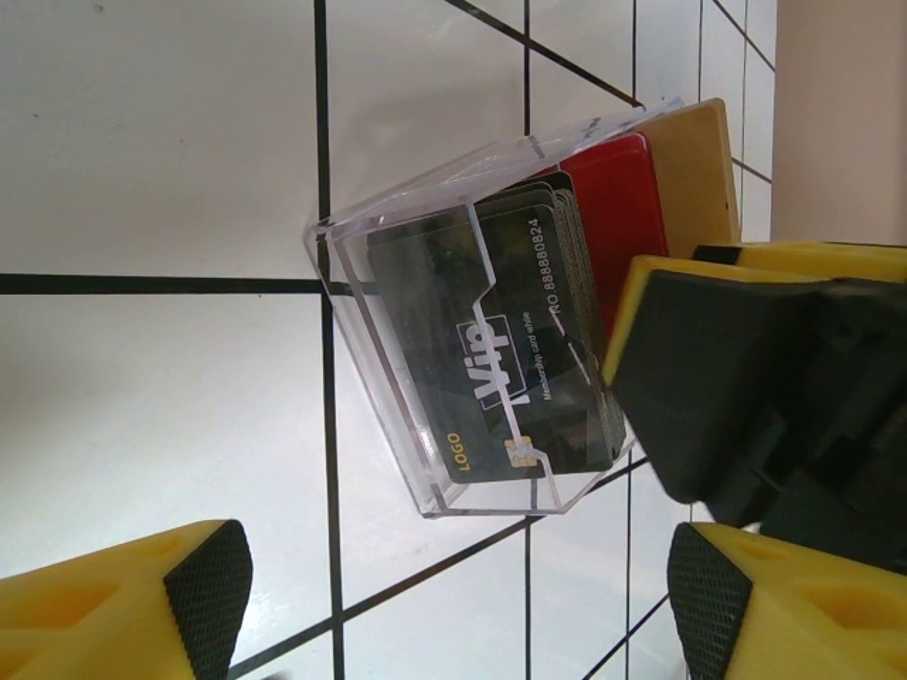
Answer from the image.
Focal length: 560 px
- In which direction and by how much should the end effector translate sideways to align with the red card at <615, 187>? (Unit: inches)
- 1.7 in right
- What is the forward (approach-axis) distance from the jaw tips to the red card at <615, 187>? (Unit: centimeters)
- 9.2 cm
